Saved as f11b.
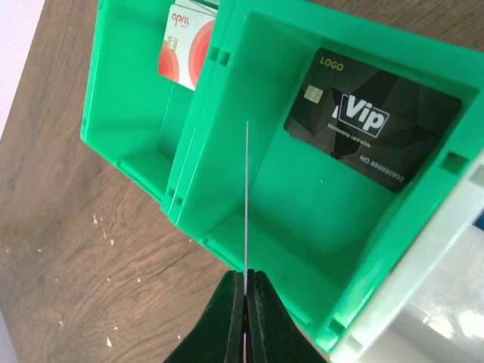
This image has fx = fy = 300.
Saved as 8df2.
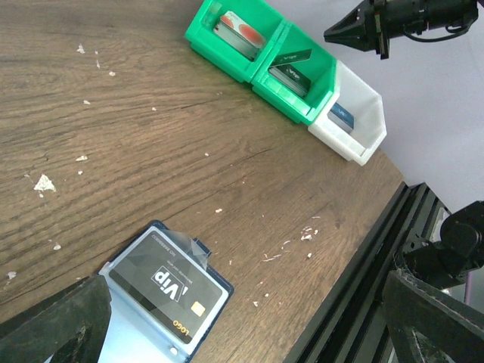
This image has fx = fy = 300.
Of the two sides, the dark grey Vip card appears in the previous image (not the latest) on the right.
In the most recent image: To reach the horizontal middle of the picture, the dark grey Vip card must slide right.
